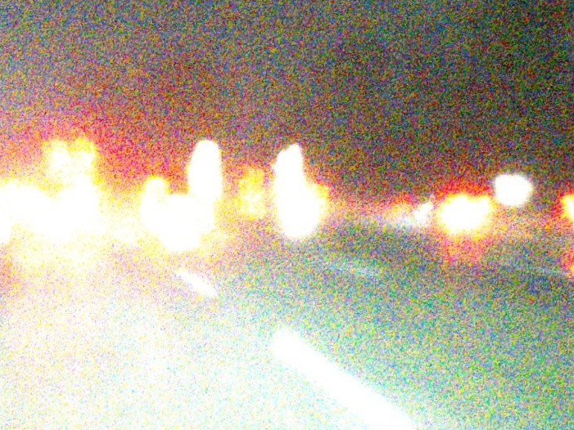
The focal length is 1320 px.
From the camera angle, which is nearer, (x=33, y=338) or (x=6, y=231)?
(x=33, y=338)

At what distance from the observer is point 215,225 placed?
3746 cm

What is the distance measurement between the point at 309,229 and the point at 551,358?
5851 cm

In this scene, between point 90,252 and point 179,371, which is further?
point 90,252

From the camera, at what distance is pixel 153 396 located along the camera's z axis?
9.64 meters

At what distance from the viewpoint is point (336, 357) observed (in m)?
11.8

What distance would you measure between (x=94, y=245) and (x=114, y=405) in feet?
78.4

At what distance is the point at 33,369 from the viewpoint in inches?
421

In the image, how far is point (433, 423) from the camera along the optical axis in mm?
8686

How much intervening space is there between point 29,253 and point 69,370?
21.9 metres

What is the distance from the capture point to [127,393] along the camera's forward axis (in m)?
9.73

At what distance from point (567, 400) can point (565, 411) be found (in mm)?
509

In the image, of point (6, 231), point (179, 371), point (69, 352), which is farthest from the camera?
point (6, 231)

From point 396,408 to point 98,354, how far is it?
3458 millimetres

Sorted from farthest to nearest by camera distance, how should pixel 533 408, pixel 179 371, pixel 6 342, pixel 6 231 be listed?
pixel 6 231, pixel 6 342, pixel 179 371, pixel 533 408

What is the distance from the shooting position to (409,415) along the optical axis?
29.6 feet

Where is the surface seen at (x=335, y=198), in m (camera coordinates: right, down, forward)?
(2.52, -0.84, 70.97)

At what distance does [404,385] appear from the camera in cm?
1042

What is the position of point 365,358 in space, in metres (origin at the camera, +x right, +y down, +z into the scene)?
(0.71, 1.25, 12.31)

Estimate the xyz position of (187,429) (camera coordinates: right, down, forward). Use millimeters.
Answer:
(-636, 1296, 8379)

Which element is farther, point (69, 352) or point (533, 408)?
point (69, 352)

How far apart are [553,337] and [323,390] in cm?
493

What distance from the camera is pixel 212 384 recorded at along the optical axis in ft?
33.1
